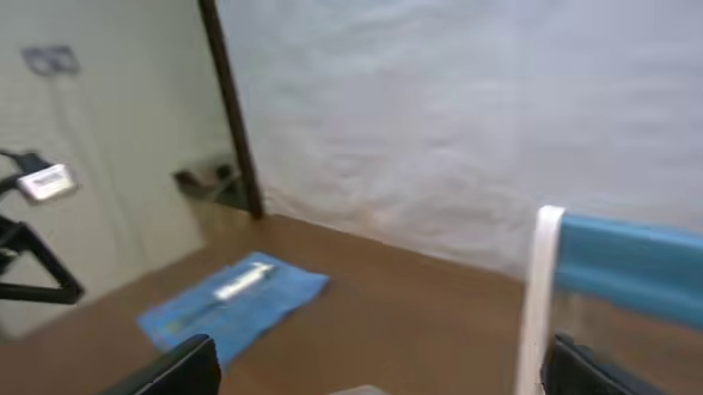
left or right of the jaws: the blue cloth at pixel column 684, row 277 right
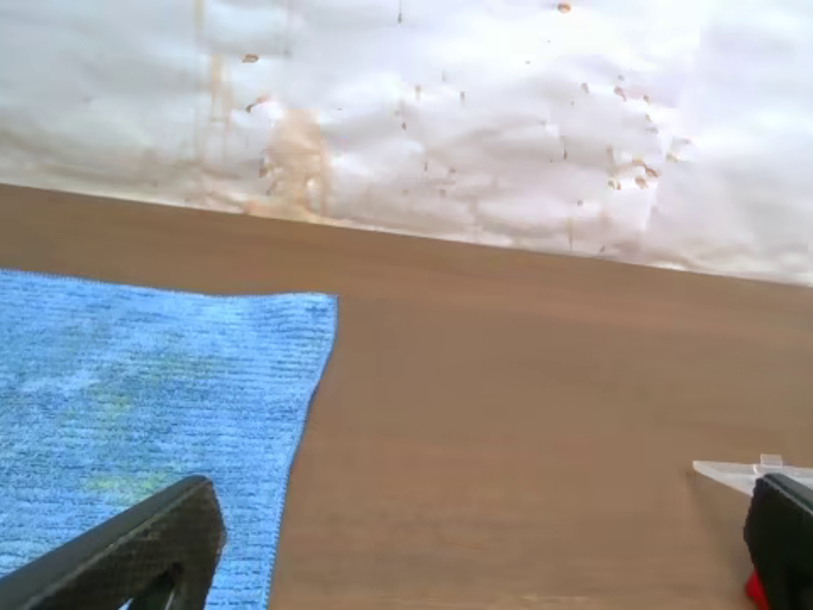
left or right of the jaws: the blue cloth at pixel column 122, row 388 left
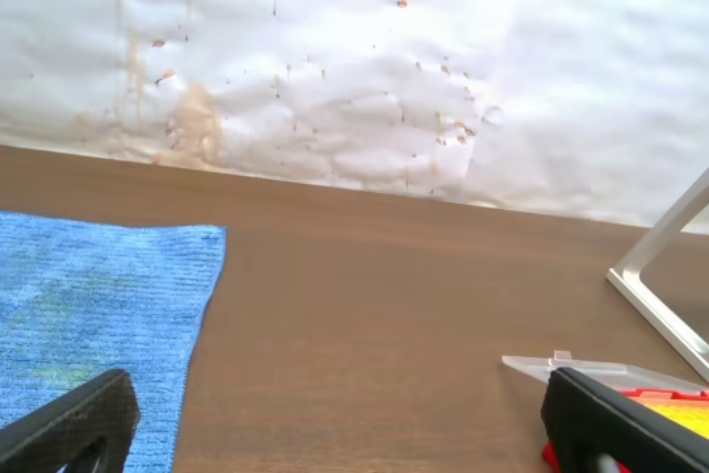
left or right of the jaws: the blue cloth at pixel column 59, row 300 left
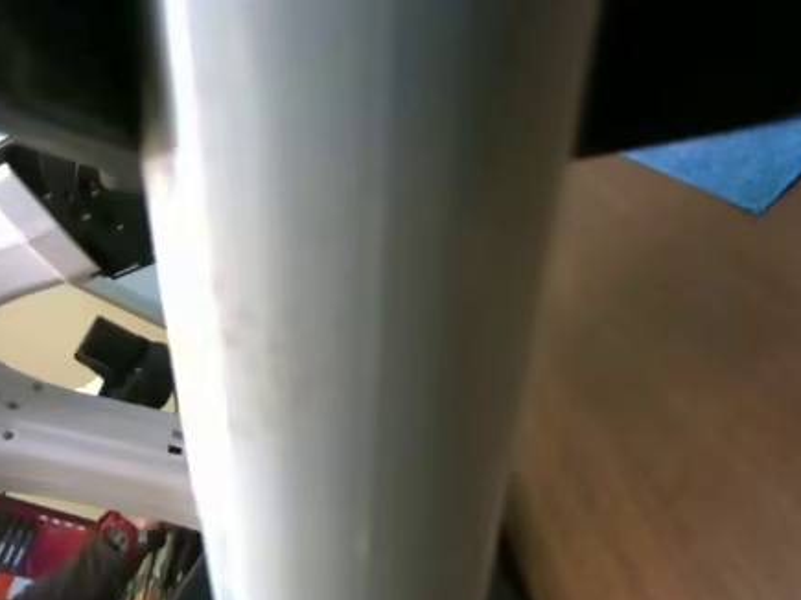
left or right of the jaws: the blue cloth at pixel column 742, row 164 right
